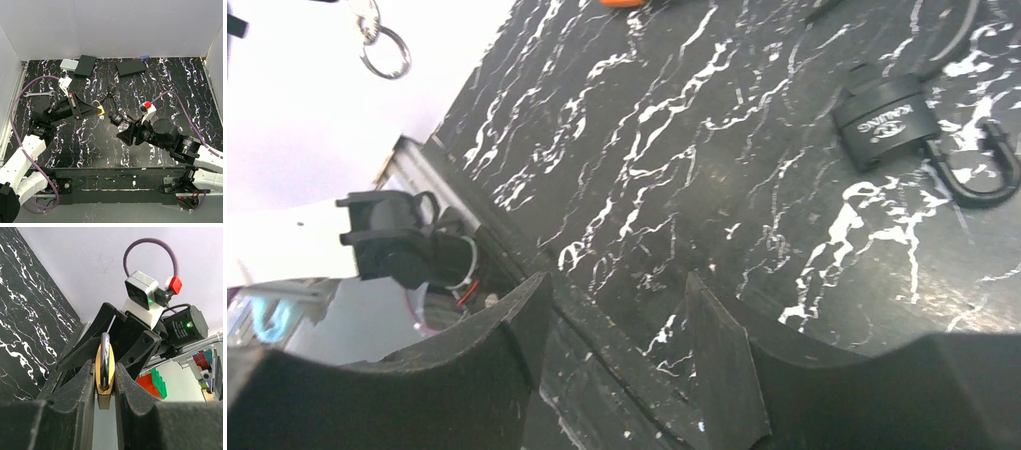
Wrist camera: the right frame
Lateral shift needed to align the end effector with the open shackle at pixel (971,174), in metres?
0.231 m right
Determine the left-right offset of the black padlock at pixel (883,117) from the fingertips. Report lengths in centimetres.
18.2 cm right
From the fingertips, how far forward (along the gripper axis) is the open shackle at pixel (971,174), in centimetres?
11.3 cm
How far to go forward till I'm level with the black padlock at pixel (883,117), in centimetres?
15.3 cm
